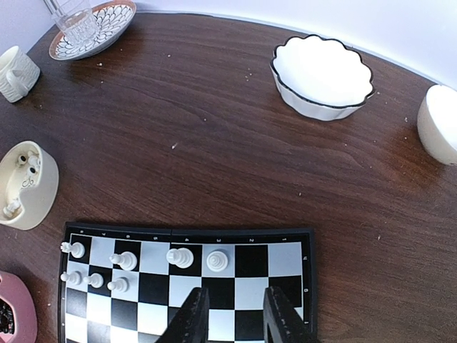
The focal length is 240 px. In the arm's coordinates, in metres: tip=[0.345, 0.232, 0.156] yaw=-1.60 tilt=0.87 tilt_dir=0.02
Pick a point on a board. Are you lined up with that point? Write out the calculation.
Board: at (268, 257)
Going straight down, the gripper lands at: (244, 288)
Gap right in the image ≈ 0.024 m
Gap up in the image ≈ 0.030 m
Image right, in the arm's axes = (cos(yaw), sin(yaw)) = (cos(-1.60), sin(-1.60)) = (-0.029, -1.000)
Image up, in the arm's axes = (-sin(yaw), cos(yaw)) = (1.000, -0.029)
Move = gap right * image right + gap up * image up = 0.024 * (-0.029, -1.000) + 0.030 * (1.000, -0.029) = (0.029, -0.025) m
Goal = tip + move = (0.345, 0.232) + (0.029, -0.025) = (0.374, 0.207) m
Distance to move = sqrt(0.029^2 + (-0.025)^2) = 0.038 m
Lined up (within 0.02 m)? 0.038 >= 0.02, so no
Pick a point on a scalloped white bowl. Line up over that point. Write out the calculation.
Scalloped white bowl: at (323, 78)
Going straight down, the gripper lands at: (244, 288)
Gap right in the image ≈ 0.121 m
Gap up in the image ≈ 0.261 m
Image right, in the arm's axes = (cos(yaw), sin(yaw)) = (cos(-1.60), sin(-1.60)) = (-0.029, -1.000)
Image up, in the arm's axes = (-sin(yaw), cos(yaw)) = (1.000, -0.029)
Move = gap right * image right + gap up * image up = 0.121 * (-0.029, -1.000) + 0.261 * (1.000, -0.029) = (0.257, -0.129) m
Goal = tip + move = (0.345, 0.232) + (0.257, -0.129) = (0.602, 0.103) m
Distance to move = sqrt(0.257^2 + (-0.129)^2) = 0.288 m
Lined up already (within 0.02 m)? 0.288 >= 0.02, so no
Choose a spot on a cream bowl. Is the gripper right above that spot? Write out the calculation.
Cream bowl: at (437, 116)
Going straight down, the gripper lands at: (244, 288)
Gap right in the image ≈ 0.254 m
Gap up in the image ≈ 0.165 m
Image right, in the arm's axes = (cos(yaw), sin(yaw)) = (cos(-1.60), sin(-1.60)) = (-0.029, -1.000)
Image up, in the arm's axes = (-sin(yaw), cos(yaw)) = (1.000, -0.029)
Move = gap right * image right + gap up * image up = 0.254 * (-0.029, -1.000) + 0.165 * (1.000, -0.029) = (0.158, -0.259) m
Goal = tip + move = (0.345, 0.232) + (0.158, -0.259) = (0.503, -0.027) m
Distance to move = sqrt(0.158^2 + (-0.259)^2) = 0.303 m
Lined up (within 0.02 m)? 0.303 >= 0.02, so no
